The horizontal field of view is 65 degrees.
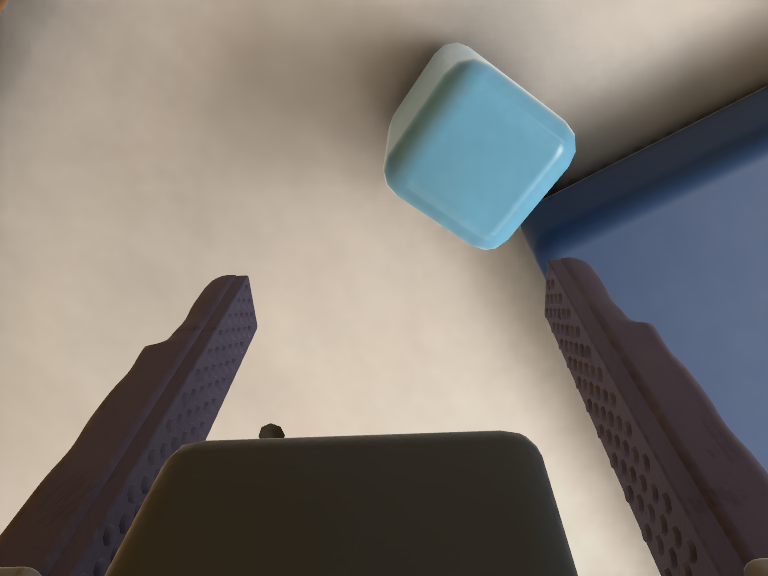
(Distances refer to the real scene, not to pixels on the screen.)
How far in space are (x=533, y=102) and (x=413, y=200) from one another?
0.05m

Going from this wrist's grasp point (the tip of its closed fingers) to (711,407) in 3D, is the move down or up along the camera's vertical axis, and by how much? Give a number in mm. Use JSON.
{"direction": "down", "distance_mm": 18}

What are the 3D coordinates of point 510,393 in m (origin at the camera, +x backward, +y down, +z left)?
(-0.331, 0.058, -0.069)

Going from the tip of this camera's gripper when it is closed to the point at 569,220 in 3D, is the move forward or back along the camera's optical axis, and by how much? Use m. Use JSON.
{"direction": "forward", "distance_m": 0.075}

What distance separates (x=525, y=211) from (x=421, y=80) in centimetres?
7.4

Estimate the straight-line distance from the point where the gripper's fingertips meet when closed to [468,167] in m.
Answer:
0.05

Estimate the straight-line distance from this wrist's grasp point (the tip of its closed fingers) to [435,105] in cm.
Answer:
6.0

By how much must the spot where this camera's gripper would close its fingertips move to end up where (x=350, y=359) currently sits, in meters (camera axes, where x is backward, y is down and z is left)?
(-0.156, 0.037, 0.022)

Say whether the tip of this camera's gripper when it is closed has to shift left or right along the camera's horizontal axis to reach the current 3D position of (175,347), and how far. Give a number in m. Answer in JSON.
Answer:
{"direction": "left", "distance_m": 0.049}

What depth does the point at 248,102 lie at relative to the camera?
0.27 m

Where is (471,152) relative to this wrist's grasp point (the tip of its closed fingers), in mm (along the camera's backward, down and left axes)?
(-16, -43, -23)

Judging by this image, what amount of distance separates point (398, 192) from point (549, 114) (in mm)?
52

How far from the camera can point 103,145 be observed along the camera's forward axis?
0.917 feet

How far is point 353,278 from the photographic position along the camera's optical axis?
0.30m

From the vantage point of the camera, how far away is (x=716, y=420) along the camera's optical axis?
0.320 ft

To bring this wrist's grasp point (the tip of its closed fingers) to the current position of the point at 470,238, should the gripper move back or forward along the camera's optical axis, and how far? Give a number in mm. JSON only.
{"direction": "forward", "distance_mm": 31}

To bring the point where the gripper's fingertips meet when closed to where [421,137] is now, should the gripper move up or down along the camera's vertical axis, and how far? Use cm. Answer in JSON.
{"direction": "up", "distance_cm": 4.8}

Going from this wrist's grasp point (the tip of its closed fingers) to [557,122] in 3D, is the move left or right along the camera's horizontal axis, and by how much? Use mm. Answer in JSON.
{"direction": "right", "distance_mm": 49}

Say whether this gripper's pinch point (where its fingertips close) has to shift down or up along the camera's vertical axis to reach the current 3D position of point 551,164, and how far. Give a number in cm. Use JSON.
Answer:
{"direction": "up", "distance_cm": 4.0}

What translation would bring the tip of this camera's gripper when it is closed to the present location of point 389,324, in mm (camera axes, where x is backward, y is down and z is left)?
(-146, 17, 1)
